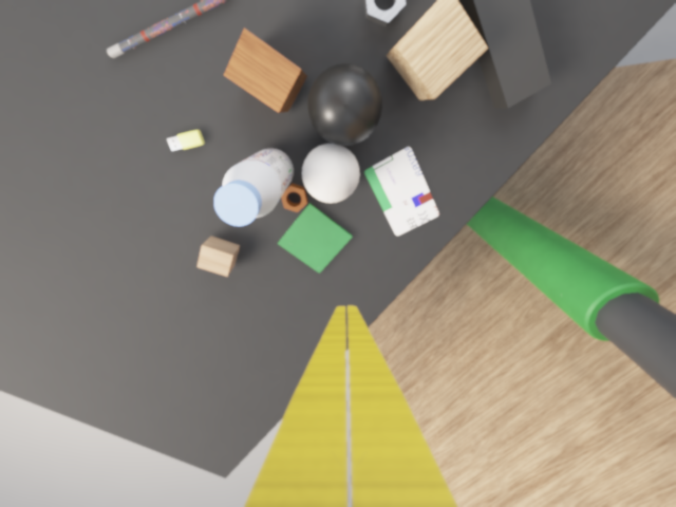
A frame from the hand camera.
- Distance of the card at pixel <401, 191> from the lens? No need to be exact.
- 35 cm
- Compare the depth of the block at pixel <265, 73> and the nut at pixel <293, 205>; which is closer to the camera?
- the block
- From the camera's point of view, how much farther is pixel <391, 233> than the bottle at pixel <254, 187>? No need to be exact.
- 15 cm
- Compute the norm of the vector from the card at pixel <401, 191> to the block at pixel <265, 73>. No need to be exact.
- 18 cm
